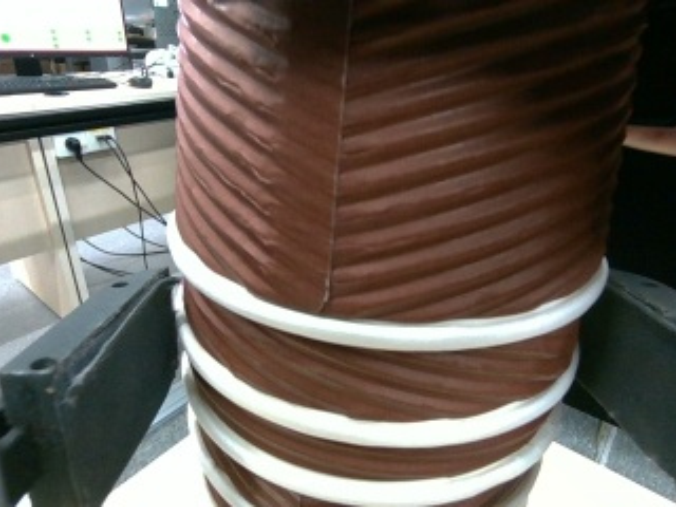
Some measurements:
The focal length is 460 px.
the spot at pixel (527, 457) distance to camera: 7.2cm
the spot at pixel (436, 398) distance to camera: 6.1cm
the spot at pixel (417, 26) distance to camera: 4.6cm
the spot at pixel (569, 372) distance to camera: 7.4cm
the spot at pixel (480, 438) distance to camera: 6.4cm
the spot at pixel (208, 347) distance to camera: 7.0cm
